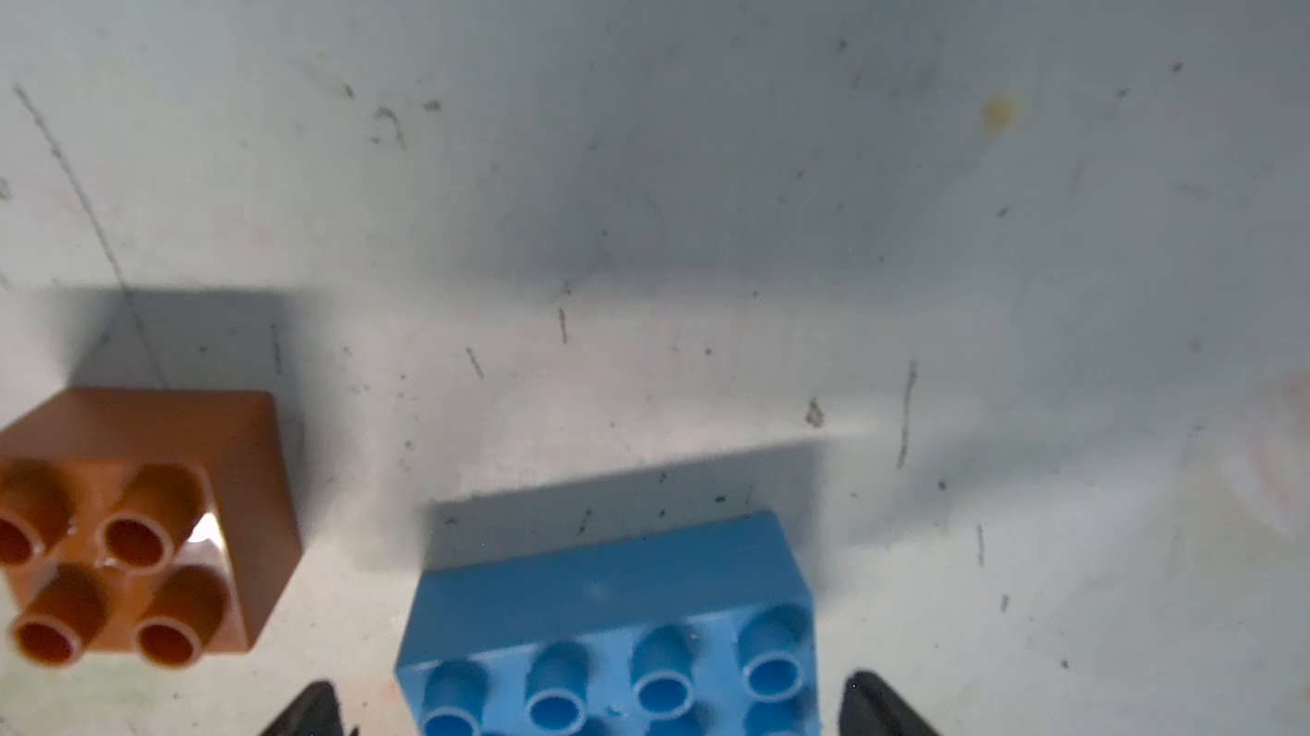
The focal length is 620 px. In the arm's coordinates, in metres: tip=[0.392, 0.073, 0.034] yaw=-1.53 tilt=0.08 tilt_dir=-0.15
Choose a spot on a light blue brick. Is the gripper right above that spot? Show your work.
Light blue brick: at (608, 686)
Spot straight below the gripper: (581, 701)
Error right in the image: about 0.005 m
Error up in the image: about 0.000 m
Image right, in the arm's axes = (cos(yaw), sin(yaw)) = (cos(-1.53), sin(-1.53)) = (0.041, -0.999)
Image up, in the arm's axes = (-sin(yaw), cos(yaw)) = (0.999, 0.041)
Move = error right * image right + error up * image up = 0.005 * (0.041, -0.999) + 0.000 * (0.999, 0.041) = (0.000, -0.005) m
Goal = tip + move = (0.392, 0.073) + (0.000, -0.005) = (0.392, 0.068) m
Length of the move = sqrt(0.000^2 + (-0.005)^2) = 0.005 m
Lined up (within 0.02 m)? 0.005 < 0.02, so yes
